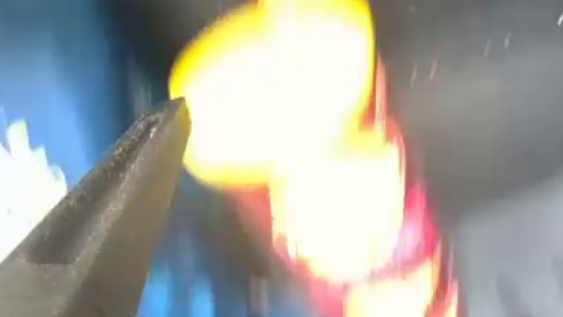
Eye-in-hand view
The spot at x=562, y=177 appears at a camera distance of 0.31m.
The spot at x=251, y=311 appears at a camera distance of 0.33m.
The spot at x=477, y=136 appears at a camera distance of 0.37m.
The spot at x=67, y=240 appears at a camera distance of 0.08m.
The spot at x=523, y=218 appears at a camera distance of 0.31m.
